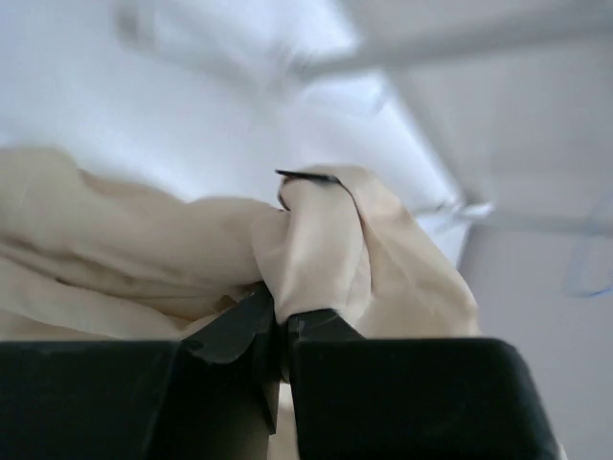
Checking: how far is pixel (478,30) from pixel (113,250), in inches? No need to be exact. My estimate is 12 in.
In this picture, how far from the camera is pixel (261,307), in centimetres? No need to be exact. It's roughly 10 cm from the lens.
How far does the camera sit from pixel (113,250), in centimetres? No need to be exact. 17 cm or so.
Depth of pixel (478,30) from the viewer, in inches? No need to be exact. 11 in from the camera.
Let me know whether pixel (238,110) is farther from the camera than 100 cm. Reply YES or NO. NO
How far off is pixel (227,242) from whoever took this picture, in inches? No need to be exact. 7 in from the camera.
